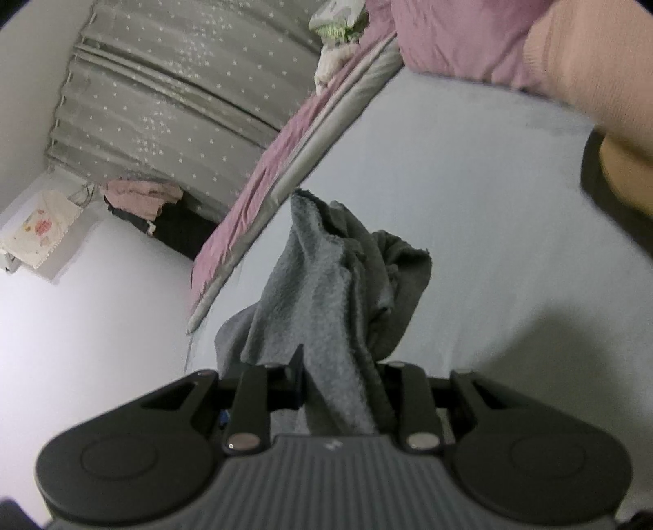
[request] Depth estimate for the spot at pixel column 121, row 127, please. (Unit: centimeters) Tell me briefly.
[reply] 186.3 centimetres from the camera.
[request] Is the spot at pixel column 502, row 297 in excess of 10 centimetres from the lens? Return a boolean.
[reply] True
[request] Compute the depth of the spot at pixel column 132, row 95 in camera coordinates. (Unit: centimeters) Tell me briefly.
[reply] 169.7 centimetres.
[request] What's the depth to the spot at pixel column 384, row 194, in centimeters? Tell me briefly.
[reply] About 55.2 centimetres from the camera.
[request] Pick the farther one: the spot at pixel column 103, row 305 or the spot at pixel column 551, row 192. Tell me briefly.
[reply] It's the spot at pixel column 103, row 305.
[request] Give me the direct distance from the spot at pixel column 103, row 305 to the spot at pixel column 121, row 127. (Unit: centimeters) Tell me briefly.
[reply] About 149.1 centimetres apart.
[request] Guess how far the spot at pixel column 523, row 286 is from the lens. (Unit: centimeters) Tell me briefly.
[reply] I'd estimate 26.7 centimetres.
